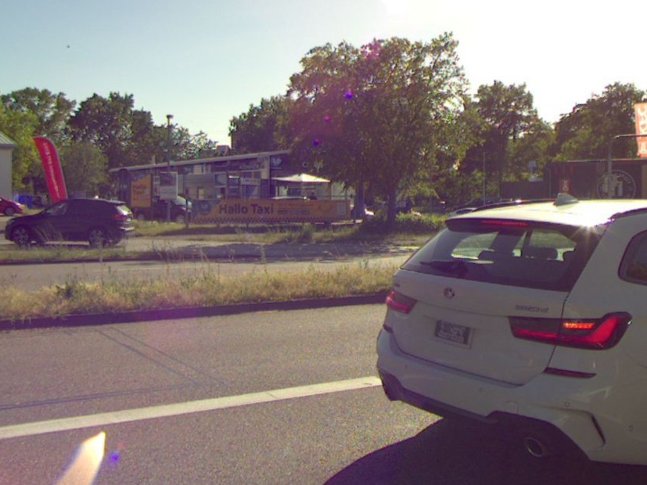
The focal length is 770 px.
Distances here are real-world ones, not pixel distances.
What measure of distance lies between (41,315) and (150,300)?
4.28ft

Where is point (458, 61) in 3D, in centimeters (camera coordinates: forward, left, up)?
(3265, -567, 741)

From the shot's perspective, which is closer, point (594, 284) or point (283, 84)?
point (594, 284)

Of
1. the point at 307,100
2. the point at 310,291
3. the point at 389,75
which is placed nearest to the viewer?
the point at 310,291

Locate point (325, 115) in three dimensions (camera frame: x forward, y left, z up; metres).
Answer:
(30.89, -0.07, 4.94)

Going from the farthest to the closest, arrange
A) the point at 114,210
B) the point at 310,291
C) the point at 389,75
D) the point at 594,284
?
1. the point at 389,75
2. the point at 114,210
3. the point at 310,291
4. the point at 594,284

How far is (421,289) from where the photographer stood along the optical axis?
429 cm

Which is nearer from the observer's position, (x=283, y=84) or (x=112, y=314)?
(x=112, y=314)

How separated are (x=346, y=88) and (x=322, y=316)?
2205 centimetres

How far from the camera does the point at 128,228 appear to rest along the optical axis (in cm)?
2562

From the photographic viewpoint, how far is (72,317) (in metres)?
8.47

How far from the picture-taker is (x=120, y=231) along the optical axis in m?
22.1

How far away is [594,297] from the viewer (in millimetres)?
3705

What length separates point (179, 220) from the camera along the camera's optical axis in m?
33.6

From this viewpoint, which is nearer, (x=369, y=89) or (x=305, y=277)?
(x=305, y=277)

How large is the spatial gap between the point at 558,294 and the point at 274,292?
21.7 ft

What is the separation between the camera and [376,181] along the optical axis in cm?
3184

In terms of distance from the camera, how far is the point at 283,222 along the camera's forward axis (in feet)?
116

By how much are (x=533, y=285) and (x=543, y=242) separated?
16.9 inches

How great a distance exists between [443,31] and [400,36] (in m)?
2.00

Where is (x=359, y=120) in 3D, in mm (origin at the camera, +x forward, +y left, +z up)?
(30602, -1423, 4662)

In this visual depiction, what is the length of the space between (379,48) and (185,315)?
24.5 metres

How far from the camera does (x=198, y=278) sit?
9.95 m
